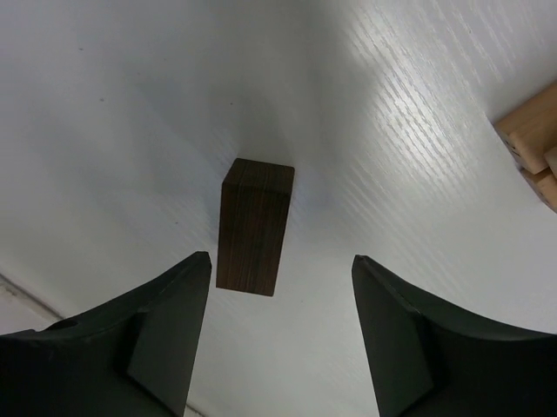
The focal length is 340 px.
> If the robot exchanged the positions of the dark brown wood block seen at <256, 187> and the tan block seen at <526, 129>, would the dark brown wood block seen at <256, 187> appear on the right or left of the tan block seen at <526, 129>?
right
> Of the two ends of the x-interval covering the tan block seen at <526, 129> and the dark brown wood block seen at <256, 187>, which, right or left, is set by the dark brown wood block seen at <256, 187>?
left
